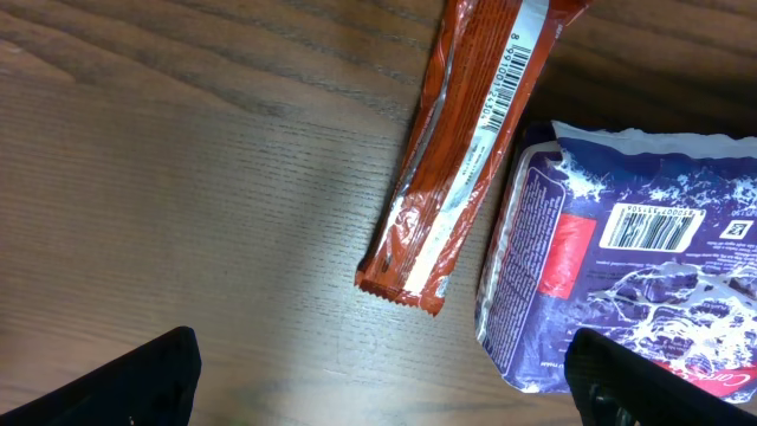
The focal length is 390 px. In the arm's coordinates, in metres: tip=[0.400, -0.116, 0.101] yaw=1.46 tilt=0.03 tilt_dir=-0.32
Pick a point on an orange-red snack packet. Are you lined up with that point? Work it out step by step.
Orange-red snack packet: pixel (498, 33)
Going straight down, the gripper lands at: (382, 174)
Offset right in the image ≈ 0.041 m
Offset up in the image ≈ 0.067 m
Image right, in the arm's axes = (cos(yaw), sin(yaw)) = (cos(1.46), sin(1.46)) = (0.111, 0.994)
Image up, in the arm's axes = (-sin(yaw), cos(yaw)) = (-0.994, 0.111)
Move = offset right * image right + offset up * image up = 0.041 * (0.111, 0.994) + 0.067 * (-0.994, 0.111) = (-0.062, 0.048) m
New position = tip + move = (0.400, -0.116) + (-0.062, 0.048) = (0.338, -0.068) m
Distance to move = sqrt((-0.062)^2 + 0.048^2) = 0.078 m
Lined up (within 0.02 m)? 0.078 >= 0.02, so no
